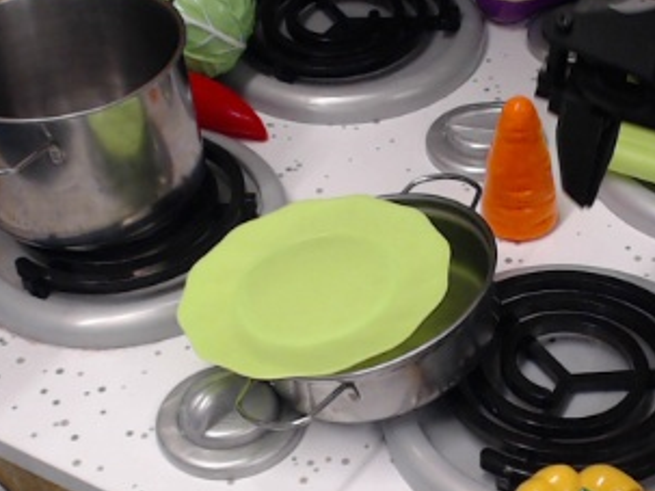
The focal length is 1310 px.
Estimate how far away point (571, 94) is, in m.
0.409
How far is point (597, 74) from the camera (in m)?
0.410
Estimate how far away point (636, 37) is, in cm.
40.0
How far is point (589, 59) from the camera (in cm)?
40.9
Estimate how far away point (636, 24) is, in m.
0.403
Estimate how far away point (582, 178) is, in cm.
43.9
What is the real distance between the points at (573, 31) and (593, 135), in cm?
3.5
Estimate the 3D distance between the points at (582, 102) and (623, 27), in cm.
2.6
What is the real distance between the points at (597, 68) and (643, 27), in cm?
1.8
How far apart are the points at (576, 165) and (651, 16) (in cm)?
5.5
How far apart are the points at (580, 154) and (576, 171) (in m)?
0.009
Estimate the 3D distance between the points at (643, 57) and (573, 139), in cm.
3.9
